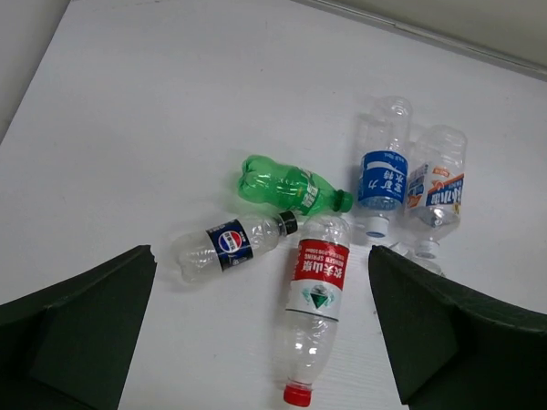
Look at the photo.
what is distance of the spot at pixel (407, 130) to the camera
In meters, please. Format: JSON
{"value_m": 0.529}
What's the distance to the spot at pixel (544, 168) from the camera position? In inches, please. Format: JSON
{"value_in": 24.0}
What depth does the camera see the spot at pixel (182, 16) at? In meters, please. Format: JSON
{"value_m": 0.565}
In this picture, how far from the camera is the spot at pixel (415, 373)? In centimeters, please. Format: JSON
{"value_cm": 10.0}
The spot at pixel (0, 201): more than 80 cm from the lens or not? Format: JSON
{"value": false}
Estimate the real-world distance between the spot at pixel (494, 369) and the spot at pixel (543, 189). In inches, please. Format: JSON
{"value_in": 26.7}
